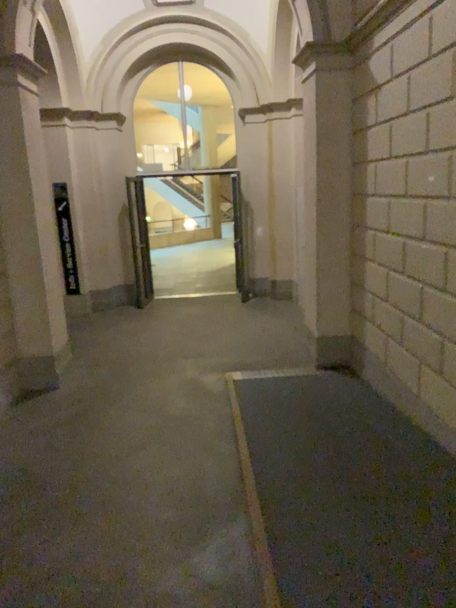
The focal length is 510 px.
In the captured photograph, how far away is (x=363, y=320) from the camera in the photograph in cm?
500

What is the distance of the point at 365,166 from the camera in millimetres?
4484

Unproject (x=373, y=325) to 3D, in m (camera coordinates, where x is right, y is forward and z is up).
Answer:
(1.29, 4.59, -0.21)

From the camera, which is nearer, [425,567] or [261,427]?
[425,567]

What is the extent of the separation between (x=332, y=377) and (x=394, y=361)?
1.06 m

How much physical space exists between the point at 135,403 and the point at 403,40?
11.8 ft

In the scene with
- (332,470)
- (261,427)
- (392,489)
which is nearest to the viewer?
(392,489)

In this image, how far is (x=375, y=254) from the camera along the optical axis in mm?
4352

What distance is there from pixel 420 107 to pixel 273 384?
2.67 m

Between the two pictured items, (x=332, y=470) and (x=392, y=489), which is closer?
(x=392, y=489)

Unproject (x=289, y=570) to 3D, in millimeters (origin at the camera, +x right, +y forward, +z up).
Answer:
(259, 2176, -1139)

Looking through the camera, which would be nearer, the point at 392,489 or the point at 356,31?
the point at 392,489

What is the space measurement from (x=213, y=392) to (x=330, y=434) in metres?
1.59

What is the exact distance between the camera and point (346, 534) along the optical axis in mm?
2398

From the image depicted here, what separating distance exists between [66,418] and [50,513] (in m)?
1.35

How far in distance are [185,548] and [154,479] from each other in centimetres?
72

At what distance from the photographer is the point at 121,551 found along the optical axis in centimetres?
276

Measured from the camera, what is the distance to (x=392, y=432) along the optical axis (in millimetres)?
3555

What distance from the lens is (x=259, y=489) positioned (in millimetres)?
2846

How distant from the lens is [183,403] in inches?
183

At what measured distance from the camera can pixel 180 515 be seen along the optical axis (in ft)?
9.96

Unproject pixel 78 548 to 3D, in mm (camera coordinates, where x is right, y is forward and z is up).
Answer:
(-822, 2795, -1346)

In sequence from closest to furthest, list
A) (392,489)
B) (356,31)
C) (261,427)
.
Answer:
(392,489), (261,427), (356,31)
